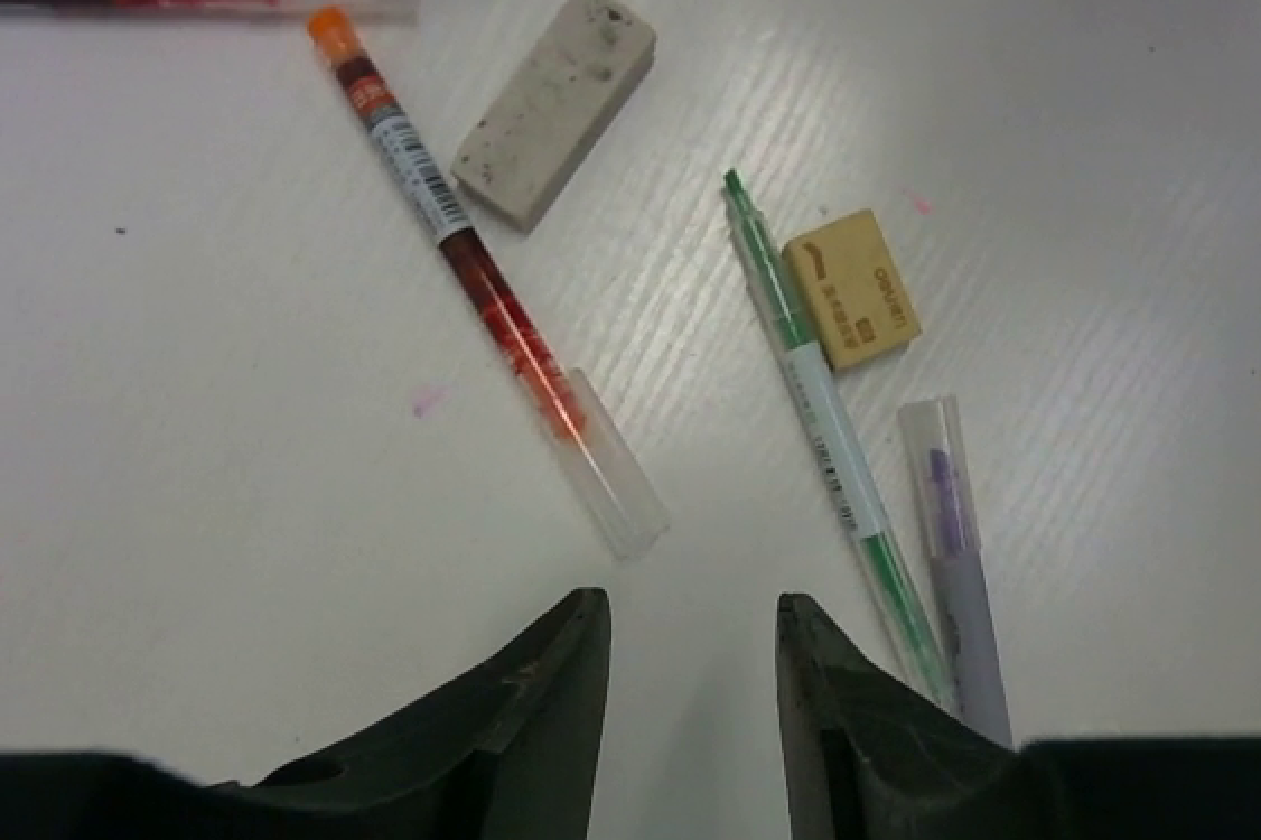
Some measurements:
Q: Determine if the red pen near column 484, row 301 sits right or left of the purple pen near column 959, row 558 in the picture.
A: Left.
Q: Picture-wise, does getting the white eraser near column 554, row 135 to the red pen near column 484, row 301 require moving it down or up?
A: Down.
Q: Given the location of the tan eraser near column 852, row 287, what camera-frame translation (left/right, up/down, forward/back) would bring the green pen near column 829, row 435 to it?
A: 0.5 cm right, 3.4 cm up and 0.6 cm back.
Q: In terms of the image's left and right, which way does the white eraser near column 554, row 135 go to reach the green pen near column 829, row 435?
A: Right.
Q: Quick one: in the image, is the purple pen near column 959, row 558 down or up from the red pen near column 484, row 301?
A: Down.
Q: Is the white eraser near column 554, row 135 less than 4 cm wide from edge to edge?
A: Yes.
